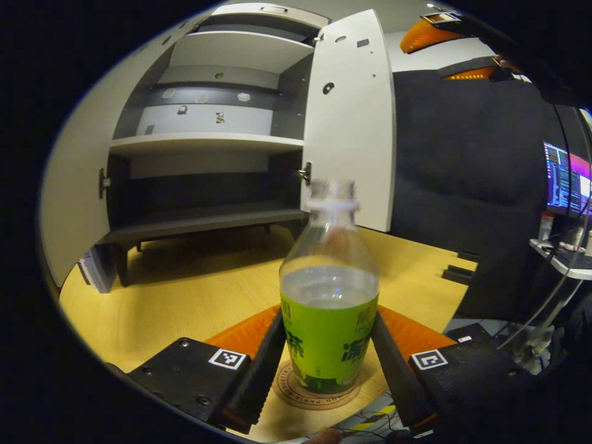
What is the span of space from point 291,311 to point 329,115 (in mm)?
424

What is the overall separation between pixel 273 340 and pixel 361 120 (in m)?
0.377

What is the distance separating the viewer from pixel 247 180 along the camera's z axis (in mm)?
660

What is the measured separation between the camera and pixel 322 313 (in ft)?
0.291

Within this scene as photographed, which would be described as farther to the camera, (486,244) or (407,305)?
(486,244)

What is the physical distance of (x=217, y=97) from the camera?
52.7 centimetres

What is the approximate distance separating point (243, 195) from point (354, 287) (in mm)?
626

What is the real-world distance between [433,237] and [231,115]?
1331mm

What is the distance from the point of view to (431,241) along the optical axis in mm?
1049

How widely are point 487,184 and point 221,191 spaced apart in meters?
1.450

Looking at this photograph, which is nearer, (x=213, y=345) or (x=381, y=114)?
(x=213, y=345)

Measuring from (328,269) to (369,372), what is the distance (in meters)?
0.194

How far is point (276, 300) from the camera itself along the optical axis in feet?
1.098

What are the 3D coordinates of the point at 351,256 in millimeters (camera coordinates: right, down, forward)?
(29, 21, 99)

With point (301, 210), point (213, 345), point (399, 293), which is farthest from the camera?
point (301, 210)

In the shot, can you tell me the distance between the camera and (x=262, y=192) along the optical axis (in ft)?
2.301

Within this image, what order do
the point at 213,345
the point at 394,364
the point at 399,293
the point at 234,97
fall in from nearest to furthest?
the point at 394,364 < the point at 213,345 < the point at 399,293 < the point at 234,97

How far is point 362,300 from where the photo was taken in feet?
0.296

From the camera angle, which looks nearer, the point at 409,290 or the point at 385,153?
the point at 385,153

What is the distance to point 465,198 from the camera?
0.933m

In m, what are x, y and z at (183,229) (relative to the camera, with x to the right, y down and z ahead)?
(-0.226, 0.016, 0.347)

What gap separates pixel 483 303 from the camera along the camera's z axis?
0.769 metres

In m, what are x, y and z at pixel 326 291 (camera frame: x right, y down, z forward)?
(0.014, 0.040, 0.092)
